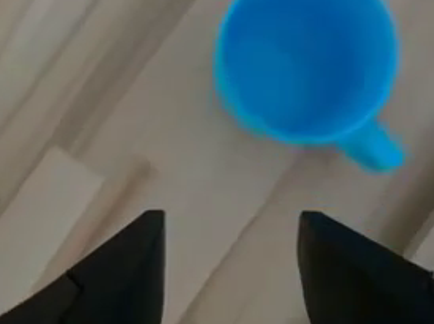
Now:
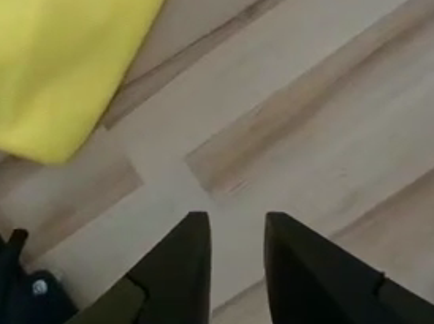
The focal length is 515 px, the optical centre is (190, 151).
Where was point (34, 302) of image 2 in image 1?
out of view
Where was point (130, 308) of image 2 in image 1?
on the gripper
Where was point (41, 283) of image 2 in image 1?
out of view
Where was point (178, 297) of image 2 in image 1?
on the gripper
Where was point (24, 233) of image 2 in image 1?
out of view
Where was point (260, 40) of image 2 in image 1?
out of view
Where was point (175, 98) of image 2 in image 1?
out of view
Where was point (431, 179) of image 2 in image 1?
out of view
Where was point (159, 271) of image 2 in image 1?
on the gripper
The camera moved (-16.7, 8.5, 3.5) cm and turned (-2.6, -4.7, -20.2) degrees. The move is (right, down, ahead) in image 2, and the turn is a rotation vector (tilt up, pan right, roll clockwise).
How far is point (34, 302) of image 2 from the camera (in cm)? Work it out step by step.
In image 1: out of view, so can't triangulate
Depth by eye ≈ 32.1 cm
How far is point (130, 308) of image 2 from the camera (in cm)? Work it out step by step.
In image 1: it moves with the camera, so can't triangulate
Depth by eye ≈ 6.5 cm
